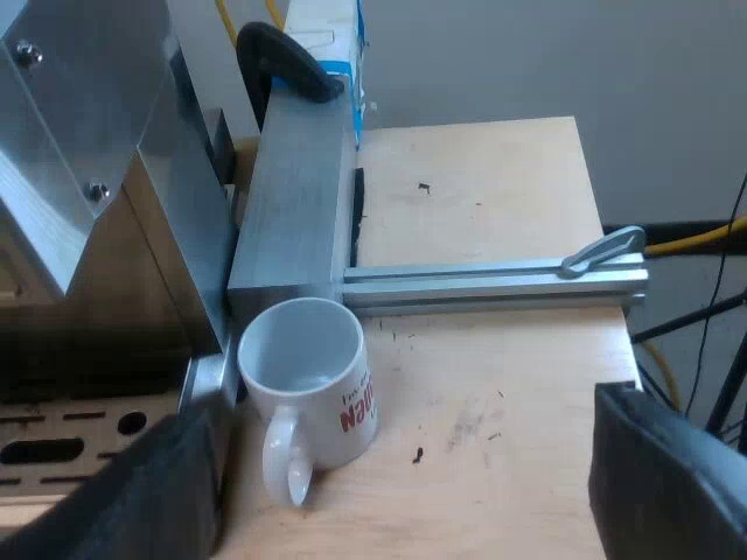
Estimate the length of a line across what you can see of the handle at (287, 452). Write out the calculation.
Physical size ≈ 6.3 cm
Opposite edges: (287, 406), (287, 504)
Size in the image = 504 − 406 = 98 px
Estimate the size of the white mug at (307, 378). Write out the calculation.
Physical size ≈ 12.0 cm
Opposite edges: (290, 300), (327, 468)
Size in the image = √((327 − 290)² + (468 − 300)²) = 172 px
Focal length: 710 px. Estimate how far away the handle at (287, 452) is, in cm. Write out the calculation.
Distance from the camera = focal length × physical size / size in the image = 710 × 6.3 / 98 = 45.6 cm
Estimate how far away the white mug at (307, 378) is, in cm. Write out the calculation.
Distance from the camera = focal length × physical size / size in the image = 710 × 12.0 / 172 = 49.5 cm
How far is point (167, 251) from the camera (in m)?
0.45
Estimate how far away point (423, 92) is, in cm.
132.9
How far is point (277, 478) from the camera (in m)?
0.43
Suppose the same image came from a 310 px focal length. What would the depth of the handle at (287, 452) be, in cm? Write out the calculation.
Distance from the camera = focal length × physical size / size in the image = 310 × 6.3 / 98 = 19.9 cm
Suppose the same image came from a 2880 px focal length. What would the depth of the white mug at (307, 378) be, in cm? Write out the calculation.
Distance from the camera = focal length × physical size / size in the image = 2880 × 12.0 / 172 = 200.9 cm
